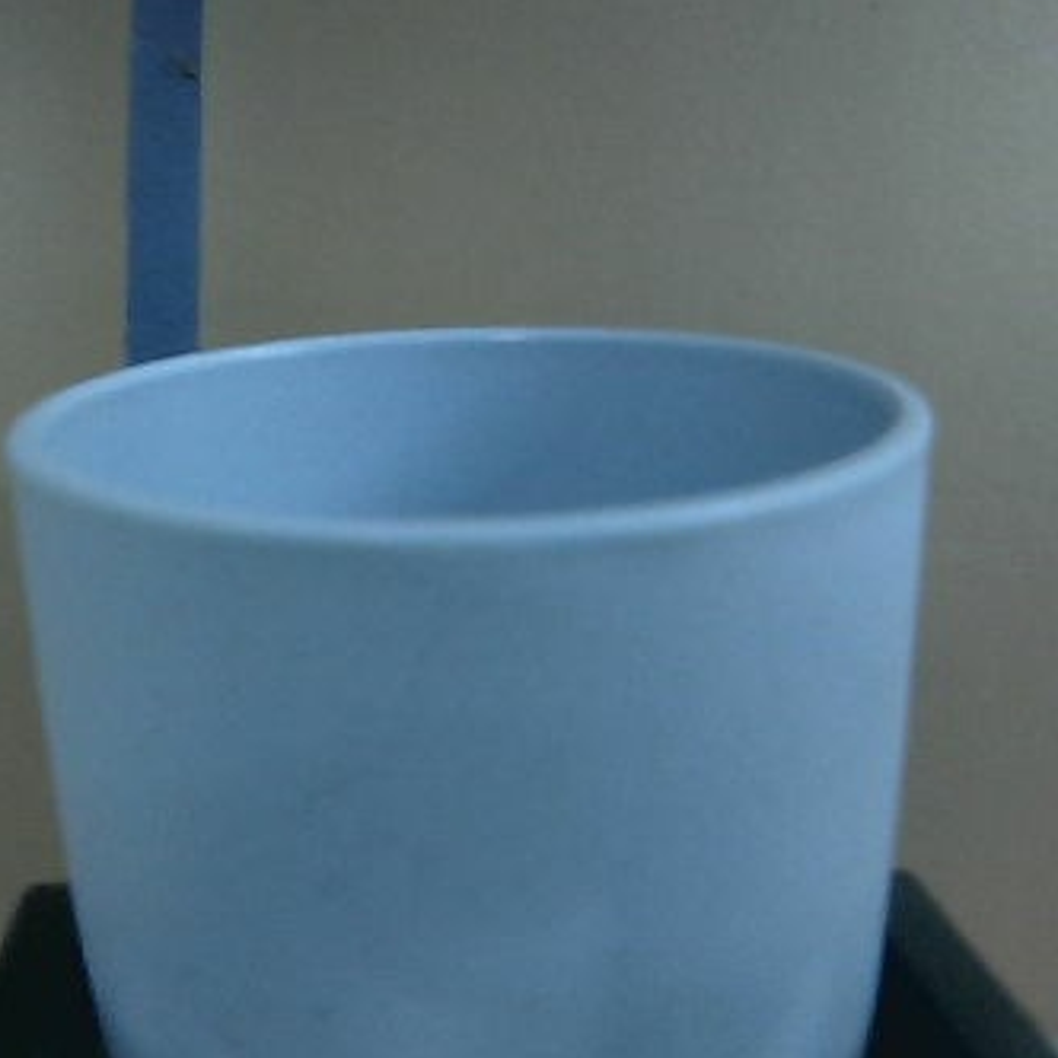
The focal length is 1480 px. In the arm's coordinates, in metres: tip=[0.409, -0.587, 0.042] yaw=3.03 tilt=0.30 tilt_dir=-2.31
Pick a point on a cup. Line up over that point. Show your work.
Cup: at (476, 721)
Where the gripper would land: (462, 935)
Error right in the image ~ -0.007 m
Error up in the image ~ 0.025 m
Image right, in the arm's axes = (cos(yaw), sin(yaw)) = (cos(3.03), sin(3.03)) = (-0.994, 0.111)
Image up, in the arm's axes = (-sin(yaw), cos(yaw)) = (-0.111, -0.994)
Move = error right * image right + error up * image up = -0.007 * (-0.994, 0.111) + 0.025 * (-0.111, -0.994) = (0.004, -0.026) m
Goal = tip + move = (0.409, -0.587) + (0.004, -0.026) = (0.413, -0.613) m
Length of the move = sqrt(0.004**2 + (-0.026)**2) = 0.026 m
Lined up before the move (within 0.02 m)? 0.026 >= 0.02, so no
